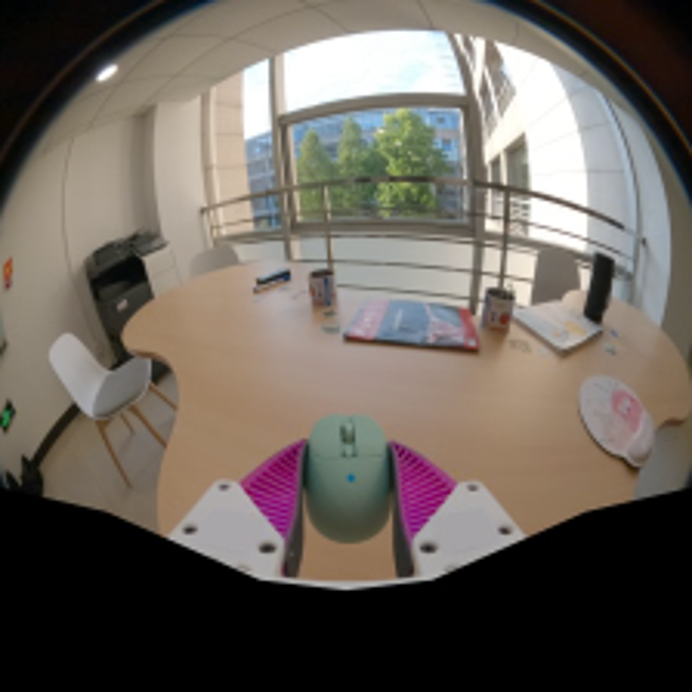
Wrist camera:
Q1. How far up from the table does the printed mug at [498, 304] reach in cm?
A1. About 9 cm.

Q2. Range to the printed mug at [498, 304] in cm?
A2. About 49 cm.

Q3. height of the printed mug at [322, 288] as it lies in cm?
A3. About 8 cm.

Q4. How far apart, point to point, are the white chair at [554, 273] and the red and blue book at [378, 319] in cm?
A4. About 118 cm.

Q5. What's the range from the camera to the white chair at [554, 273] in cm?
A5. About 108 cm.

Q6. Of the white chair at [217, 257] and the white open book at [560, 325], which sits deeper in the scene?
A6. The white chair.

